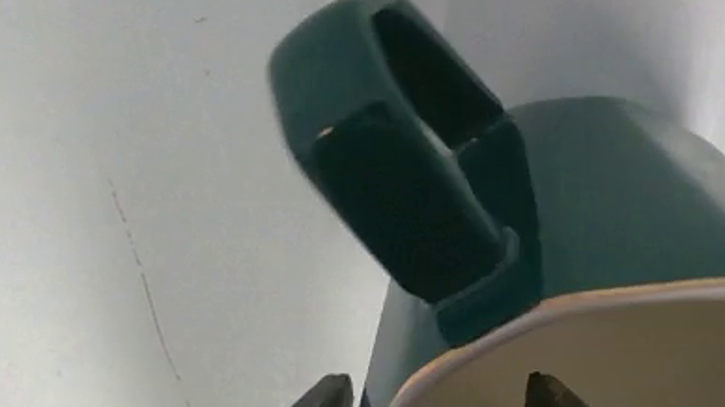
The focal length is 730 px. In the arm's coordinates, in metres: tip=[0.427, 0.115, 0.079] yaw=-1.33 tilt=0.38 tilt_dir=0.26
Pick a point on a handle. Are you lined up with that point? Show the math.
Handle: pixel (380, 101)
Where the gripper would land: (441, 256)
Offset right in the picture ≈ -0.005 m
Offset up in the picture ≈ 0.066 m
Picture right, in the arm's axes = (cos(yaw), sin(yaw)) = (cos(-1.33), sin(-1.33)) = (0.238, -0.971)
Picture up, in the arm's axes = (-sin(yaw), cos(yaw)) = (0.971, 0.238)
Move = offset right × picture right + offset up × picture up = -0.005 × (0.238, -0.971) + 0.066 × (0.971, 0.238) = (0.063, 0.021) m
Goal = tip + move = (0.427, 0.115) + (0.063, 0.021) = (0.490, 0.136) m
Distance to move = √(0.063² + 0.021²) = 0.066 m
Lined up (within 0.02 m)? 0.066 ≥ 0.02, so no
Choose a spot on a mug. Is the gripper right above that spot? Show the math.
Mug: pixel (574, 241)
Where the gripper would land: (441, 256)
Offset right in the picture ≈ 0.019 m
Offset up in the picture ≈ 0.049 m
Picture right, in the arm's axes = (cos(yaw), sin(yaw)) = (cos(-1.33), sin(-1.33)) = (0.238, -0.971)
Picture up, in the arm's axes = (-sin(yaw), cos(yaw)) = (0.971, 0.238)
Move = offset right × picture right + offset up × picture up = 0.019 × (0.238, -0.971) + 0.049 × (0.971, 0.238) = (0.052, -0.007) m
Goal = tip + move = (0.427, 0.115) + (0.052, -0.007) = (0.479, 0.108) m
Distance to move = √(0.052² + (-0.007)²) = 0.052 m
Lined up (within 0.02 m)? 0.052 ≥ 0.02, so no
